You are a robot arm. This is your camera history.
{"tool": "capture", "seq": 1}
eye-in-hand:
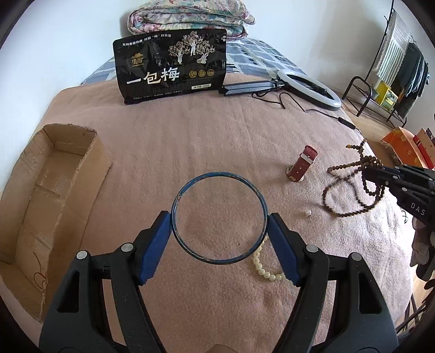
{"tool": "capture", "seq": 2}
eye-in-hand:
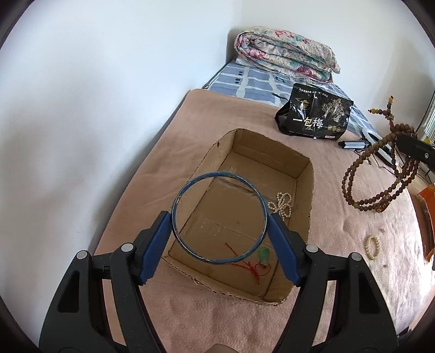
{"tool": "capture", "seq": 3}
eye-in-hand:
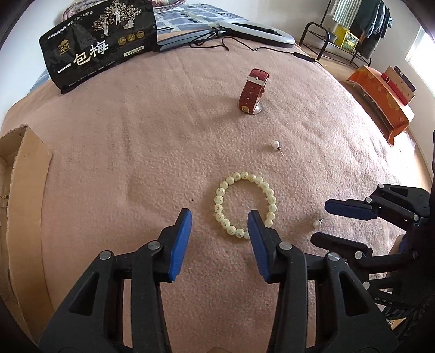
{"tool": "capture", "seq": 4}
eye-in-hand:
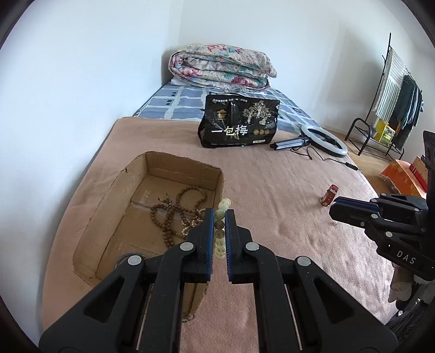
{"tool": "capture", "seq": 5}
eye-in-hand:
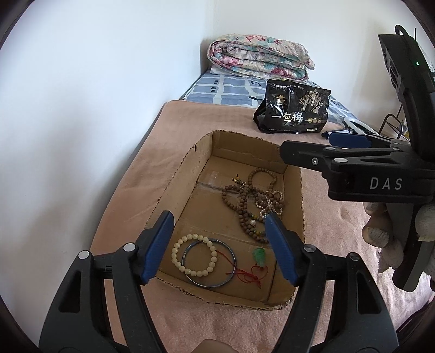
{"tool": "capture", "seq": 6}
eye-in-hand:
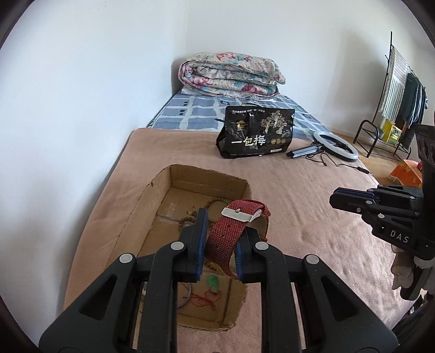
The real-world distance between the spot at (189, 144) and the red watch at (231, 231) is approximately 0.448 m.
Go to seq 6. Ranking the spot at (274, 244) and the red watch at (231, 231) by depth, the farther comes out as the spot at (274, 244).
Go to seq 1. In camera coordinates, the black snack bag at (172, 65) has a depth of 0.287 m.
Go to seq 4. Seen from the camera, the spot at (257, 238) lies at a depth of 0.278 m.
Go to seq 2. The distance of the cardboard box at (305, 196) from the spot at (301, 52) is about 1.020 m.
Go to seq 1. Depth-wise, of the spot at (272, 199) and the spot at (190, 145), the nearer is the spot at (272, 199).
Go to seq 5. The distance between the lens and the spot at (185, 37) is 0.559 m.
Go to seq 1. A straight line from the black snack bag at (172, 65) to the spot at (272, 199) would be 0.315 m long.
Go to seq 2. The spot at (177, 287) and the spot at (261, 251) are 0.133 m apart.
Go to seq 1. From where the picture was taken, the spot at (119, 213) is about 0.177 m away.
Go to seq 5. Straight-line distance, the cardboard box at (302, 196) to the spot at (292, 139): 0.268 m.
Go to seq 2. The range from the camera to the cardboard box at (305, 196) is 0.253 m.
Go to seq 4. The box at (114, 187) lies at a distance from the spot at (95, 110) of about 0.274 m.
